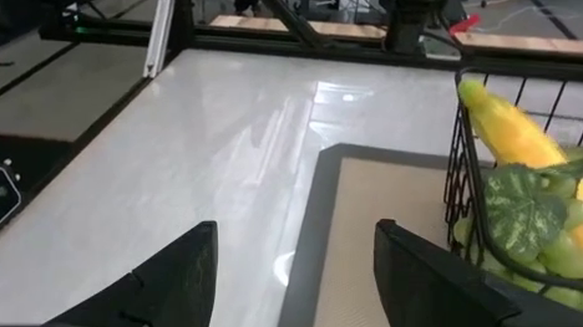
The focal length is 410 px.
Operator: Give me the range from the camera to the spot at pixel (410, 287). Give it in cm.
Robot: I'd say 8.5 cm.
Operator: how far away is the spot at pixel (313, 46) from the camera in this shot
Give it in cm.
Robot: About 64.9 cm.
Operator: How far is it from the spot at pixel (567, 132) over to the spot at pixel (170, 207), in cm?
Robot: That's roughly 46.8 cm.
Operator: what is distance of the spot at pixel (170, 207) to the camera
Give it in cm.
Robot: Close to 37.5 cm.
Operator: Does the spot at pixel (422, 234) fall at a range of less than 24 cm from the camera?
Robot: No.
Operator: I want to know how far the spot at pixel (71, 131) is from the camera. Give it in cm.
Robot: 195.4 cm or so.
